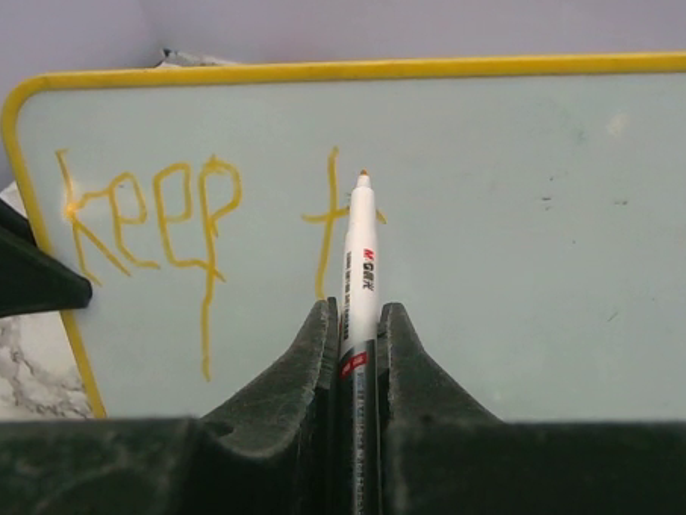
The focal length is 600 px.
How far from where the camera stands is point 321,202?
22.8 centimetres

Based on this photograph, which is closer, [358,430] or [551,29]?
[358,430]

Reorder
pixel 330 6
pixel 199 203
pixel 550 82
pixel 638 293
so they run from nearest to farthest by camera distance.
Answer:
pixel 550 82, pixel 638 293, pixel 199 203, pixel 330 6

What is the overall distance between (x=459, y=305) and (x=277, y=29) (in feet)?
1.741

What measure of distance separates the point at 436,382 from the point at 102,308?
0.216 meters

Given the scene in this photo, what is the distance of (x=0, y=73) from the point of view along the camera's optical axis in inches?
24.83

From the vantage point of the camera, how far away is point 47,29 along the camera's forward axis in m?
0.658

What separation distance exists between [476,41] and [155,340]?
42.3cm

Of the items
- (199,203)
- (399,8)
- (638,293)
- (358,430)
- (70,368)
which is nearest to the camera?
(358,430)

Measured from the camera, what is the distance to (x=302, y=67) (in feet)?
0.682

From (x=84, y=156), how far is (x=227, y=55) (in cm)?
54.7

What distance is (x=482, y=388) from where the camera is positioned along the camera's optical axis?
0.818 ft

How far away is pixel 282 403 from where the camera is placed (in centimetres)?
8.6

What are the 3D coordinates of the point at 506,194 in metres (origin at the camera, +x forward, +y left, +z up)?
(0.211, -0.059, 0.023)

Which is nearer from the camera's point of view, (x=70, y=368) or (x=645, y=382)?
(x=645, y=382)

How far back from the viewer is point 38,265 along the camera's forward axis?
25.5 centimetres

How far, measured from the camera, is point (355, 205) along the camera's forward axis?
0.179 meters

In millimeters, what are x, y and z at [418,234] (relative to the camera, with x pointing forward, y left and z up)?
(225, -29, 9)

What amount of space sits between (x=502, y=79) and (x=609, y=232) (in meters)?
0.069

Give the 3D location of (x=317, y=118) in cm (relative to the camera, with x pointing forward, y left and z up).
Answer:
(21.5, 0.9, 5.0)

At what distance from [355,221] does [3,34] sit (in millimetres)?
609

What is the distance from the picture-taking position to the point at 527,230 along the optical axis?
0.215m

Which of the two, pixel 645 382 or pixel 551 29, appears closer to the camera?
pixel 645 382
